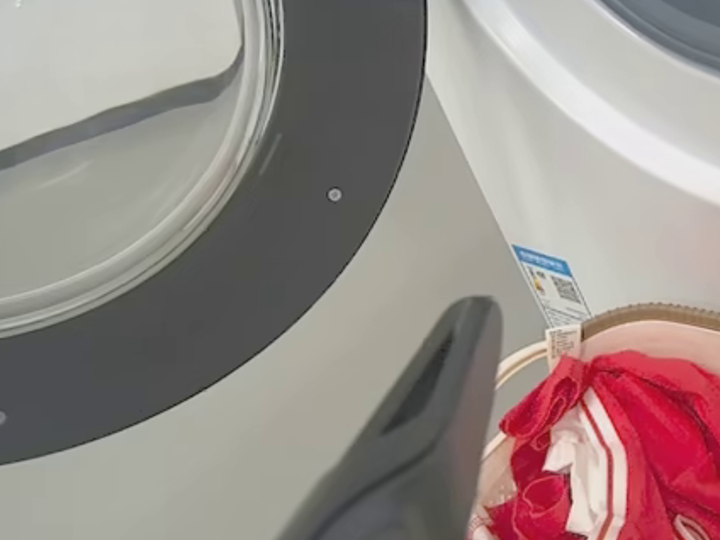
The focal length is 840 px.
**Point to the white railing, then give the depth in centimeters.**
I can't spot any white railing.

**How much more remote from the camera is pixel x=301, y=360 than the clothes @ x=658, y=528? (Unit: centimeters) No need to be exact. Use a full sentence.**
From the camera, pixel x=301, y=360 is more distant than the clothes @ x=658, y=528 by 49 centimetres.

